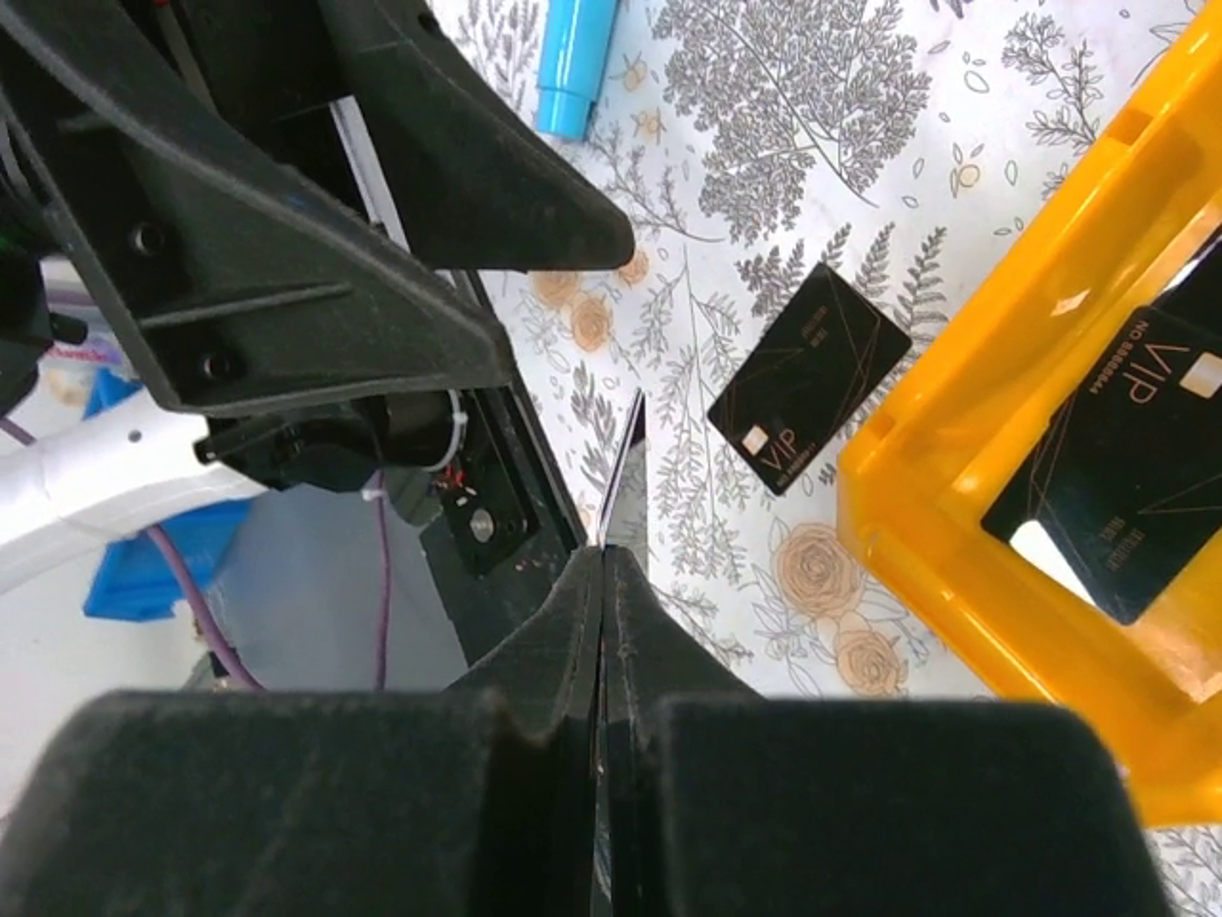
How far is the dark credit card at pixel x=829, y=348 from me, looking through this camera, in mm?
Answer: 304 millimetres
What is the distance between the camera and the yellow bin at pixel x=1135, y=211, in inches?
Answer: 7.6 inches
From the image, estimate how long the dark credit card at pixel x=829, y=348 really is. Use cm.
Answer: 8.4 centimetres
